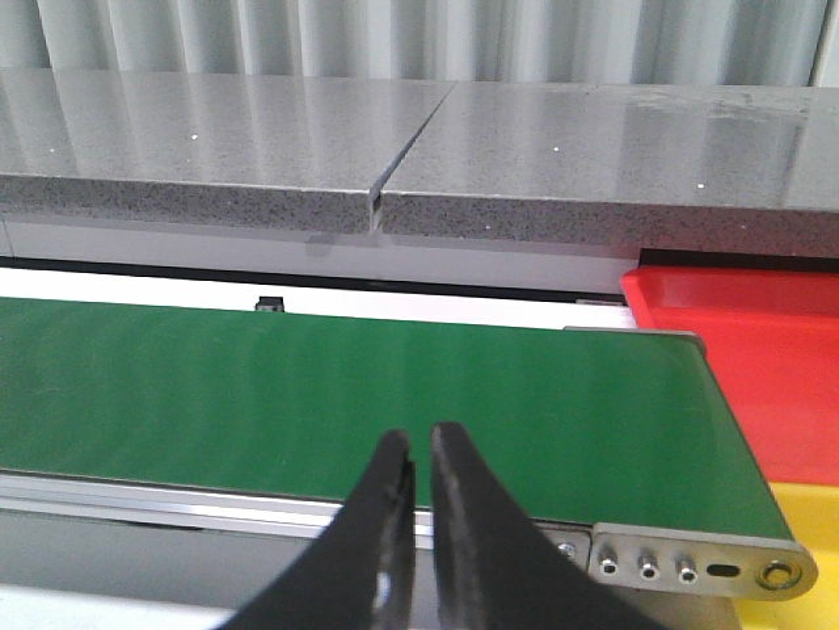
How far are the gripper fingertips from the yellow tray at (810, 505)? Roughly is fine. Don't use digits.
twenty-nine centimetres
